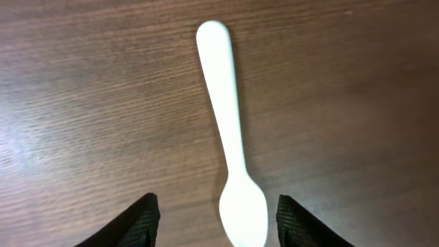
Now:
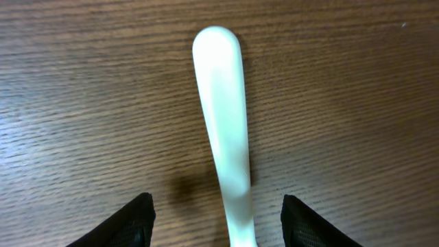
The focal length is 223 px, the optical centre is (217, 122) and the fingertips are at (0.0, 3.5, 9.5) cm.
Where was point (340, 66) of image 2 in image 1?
[303, 45]
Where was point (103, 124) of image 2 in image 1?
[136, 91]
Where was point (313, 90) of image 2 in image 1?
[284, 62]
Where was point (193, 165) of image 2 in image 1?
[200, 118]
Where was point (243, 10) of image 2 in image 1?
[230, 8]
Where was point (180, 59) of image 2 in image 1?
[187, 45]
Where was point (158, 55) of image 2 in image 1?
[172, 43]
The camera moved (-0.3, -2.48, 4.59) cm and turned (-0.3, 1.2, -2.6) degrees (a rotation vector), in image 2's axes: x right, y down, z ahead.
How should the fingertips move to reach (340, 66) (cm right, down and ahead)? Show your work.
Match in image 1: (303, 45)
Lens distortion: small
With the camera's turn undone = (303, 45) rotated by (0.3, -1.2, 2.6) degrees = (301, 48)
Shift in x = 301 − 340 = -39 px
Pixels from centre = 301 − 217 = 84 px
Depth = (focal length × move right − pixels from centre × move ahead) ÷ shift = (223 × (-0.3) − 84 × 4.59) ÷ (-39) = (-66.9 − 385.56) ÷ (-39) = -452.46 ÷ (-39) = 11.6 cm
Right of the camera = (x − centre x) × depth ÷ focal length = (340 − 217) × 11.6 ÷ 223 = 6.4 cm
Down from the camera = (y − centre y) × depth ÷ focal length = (66 − 122) × 11.6 ÷ 223 = -2.9 cm
From the fingertips = (right, down, depth) − fingertips = (6.4, -2.9, 11.6) − (0.0, 3.5, 9.5) = (6.4, -6.4, 2.1) cm
Between the fingers? no
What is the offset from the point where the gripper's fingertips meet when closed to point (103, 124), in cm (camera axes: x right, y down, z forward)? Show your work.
Match in image 1: (136, 91)
Lens distortion: small
With the camera's turn undone = (136, 91) rotated by (0.3, -1.2, 2.6) degrees = (132, 86)
Shift in y = 86 − 124 = -38 px
Pixels from centre = 86 − 122 = -36 px
Depth = (focal length × move down − pixels from centre × move ahead) ÷ shift = (223 × (-2.48) − (-36) × 4.59) ÷ (-38) = (-553.04 − (-165.24)) ÷ (-38) = -387.8 ÷ (-38) = 10.2 cm
Right of the camera = (x − centre x) × depth ÷ focal length = (103 − 217) × 10.2 ÷ 223 = -5.2 cm
Down from the camera = (y − centre y) × depth ÷ focal length = (124 − 122) × 10.2 ÷ 223 = 0.1 cm
From the fingertips = (right, down, depth) − fingertips = (-5.2, 0.1, 10.2) − (0.0, 3.5, 9.5) = (-5.2, -3.4, 0.7) cm
Between the fingers? no
